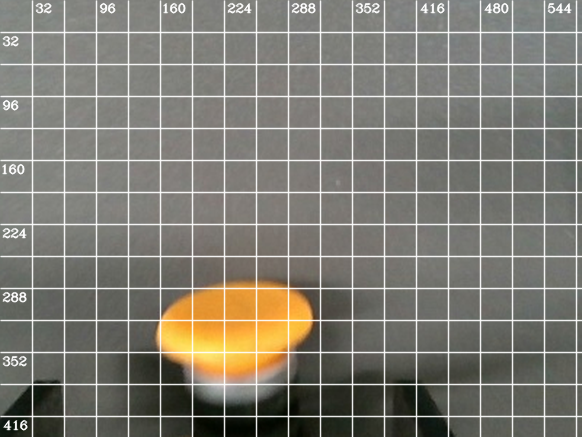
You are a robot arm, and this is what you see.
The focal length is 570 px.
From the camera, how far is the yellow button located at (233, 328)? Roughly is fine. 14 centimeters
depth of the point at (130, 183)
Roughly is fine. 16 centimeters
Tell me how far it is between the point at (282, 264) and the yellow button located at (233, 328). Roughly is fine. 3 centimeters
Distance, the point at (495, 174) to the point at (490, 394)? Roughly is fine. 6 centimeters
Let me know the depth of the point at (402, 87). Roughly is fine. 15 centimeters
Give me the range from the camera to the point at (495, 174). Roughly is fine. 16 centimeters
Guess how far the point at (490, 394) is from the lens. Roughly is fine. 17 centimeters
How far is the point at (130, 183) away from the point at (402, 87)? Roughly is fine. 8 centimeters
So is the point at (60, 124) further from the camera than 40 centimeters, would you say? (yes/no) no
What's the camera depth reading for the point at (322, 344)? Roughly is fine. 17 centimeters
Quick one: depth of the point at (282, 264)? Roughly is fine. 16 centimeters
